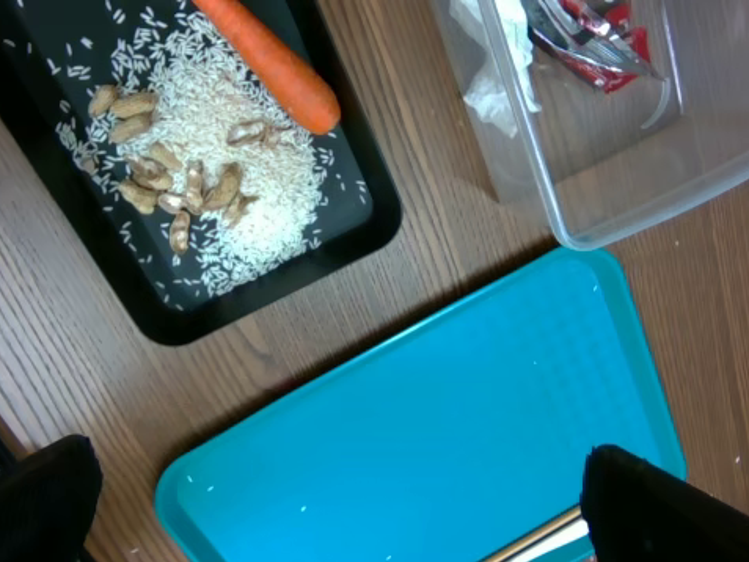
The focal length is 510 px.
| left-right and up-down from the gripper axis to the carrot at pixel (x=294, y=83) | Left: 29 mm; up: 45 mm |
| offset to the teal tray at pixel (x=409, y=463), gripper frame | Right: 56 mm; down: 254 mm; forward: 250 mm |
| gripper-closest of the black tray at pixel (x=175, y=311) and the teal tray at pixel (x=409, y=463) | The black tray |
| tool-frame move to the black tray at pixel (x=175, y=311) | Left: 118 mm; down: 103 mm; forward: 243 mm |
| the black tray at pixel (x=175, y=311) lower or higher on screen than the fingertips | Higher |
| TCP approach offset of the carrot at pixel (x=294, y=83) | 260 mm |
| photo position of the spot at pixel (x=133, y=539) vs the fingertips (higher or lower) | Lower |
